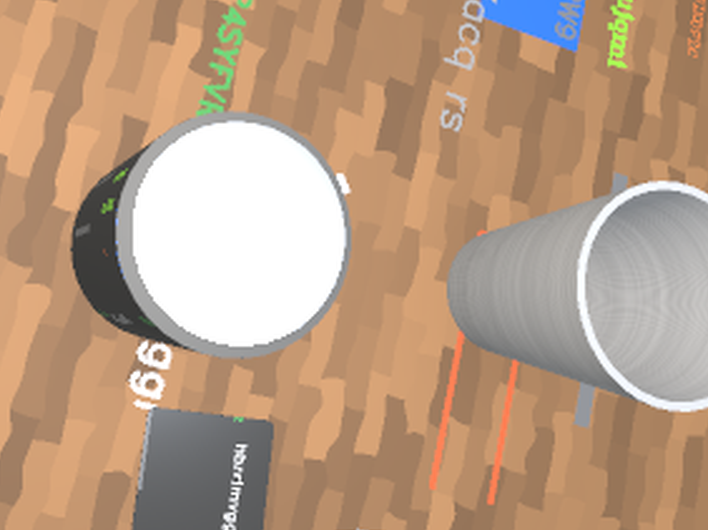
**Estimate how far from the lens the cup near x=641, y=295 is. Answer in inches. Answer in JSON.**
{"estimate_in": 15.6}

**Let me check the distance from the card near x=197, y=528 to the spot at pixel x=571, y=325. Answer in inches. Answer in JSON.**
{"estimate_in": 6.5}

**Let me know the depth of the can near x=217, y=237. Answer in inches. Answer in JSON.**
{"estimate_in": 10.2}

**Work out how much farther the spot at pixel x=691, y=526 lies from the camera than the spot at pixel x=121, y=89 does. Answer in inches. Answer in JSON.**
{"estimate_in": 4.4}

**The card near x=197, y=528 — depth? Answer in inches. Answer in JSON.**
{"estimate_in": 14.4}

